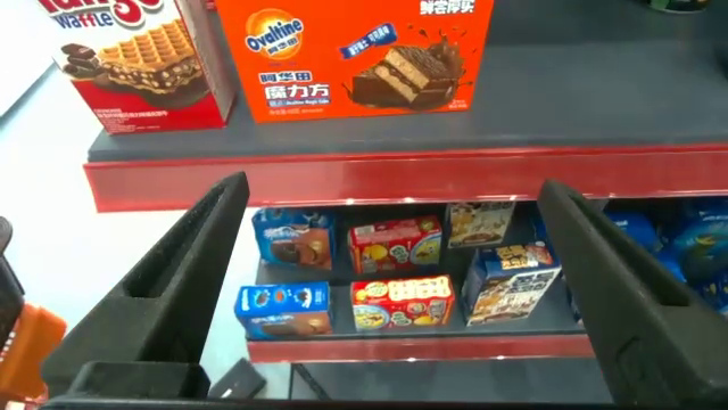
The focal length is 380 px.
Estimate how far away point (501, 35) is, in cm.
36.7
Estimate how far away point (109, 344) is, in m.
0.069
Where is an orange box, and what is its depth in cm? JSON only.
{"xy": [355, 57], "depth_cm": 24.9}
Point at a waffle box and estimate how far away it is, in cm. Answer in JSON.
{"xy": [138, 56], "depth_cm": 24.0}
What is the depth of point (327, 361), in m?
0.607
